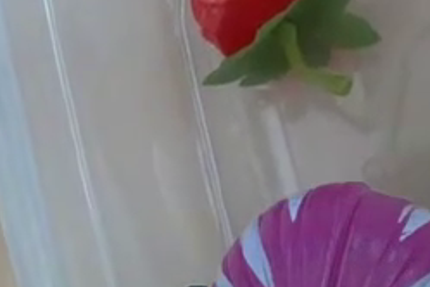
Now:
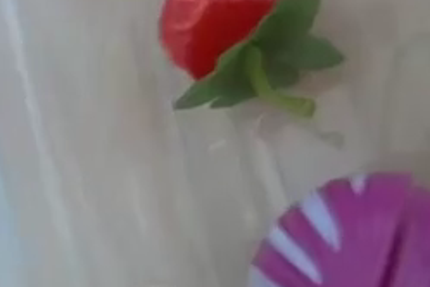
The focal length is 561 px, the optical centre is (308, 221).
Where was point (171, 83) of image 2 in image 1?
[201, 58]
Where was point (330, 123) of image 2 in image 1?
[358, 107]
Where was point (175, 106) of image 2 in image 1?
[203, 82]
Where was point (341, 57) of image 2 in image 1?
[376, 37]
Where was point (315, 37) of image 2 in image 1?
[351, 15]
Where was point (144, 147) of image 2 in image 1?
[169, 124]
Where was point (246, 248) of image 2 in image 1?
hidden
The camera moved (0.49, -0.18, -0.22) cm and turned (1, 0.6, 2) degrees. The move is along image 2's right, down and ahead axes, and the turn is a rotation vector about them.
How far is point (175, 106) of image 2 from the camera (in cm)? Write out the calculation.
In image 1: (203, 82)
Lens distortion: small
Without the rotation = (203, 82) rotated by (-1, -0.6, -2) degrees = (193, 96)
Shift in x = 193 - 175 = 18 px
Pixels from centre = 193 - 308 = -115 px
Depth = (focal length * move right - pixels from centre * move ahead) / shift = (561 * 0.49 - (-115) * (-0.22)) / 18 = (274.89 - 25.3) / 18 = 249.59 / 18 = 13.9 cm
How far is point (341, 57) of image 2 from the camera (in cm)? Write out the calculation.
In image 1: (376, 37)
Lens distortion: small
Without the rotation = (376, 37) rotated by (-1, -0.6, -2) degrees = (363, 46)
Shift in x = 363 - 341 = 22 px
Pixels from centre = 363 - 308 = 55 px
Depth = (focal length * move right - pixels from centre * move ahead) / shift = (561 * 0.49 - 55 * (-0.22)) / 22 = (274.89 - (-12.1)) / 22 = 286.99 / 22 = 13.0 cm
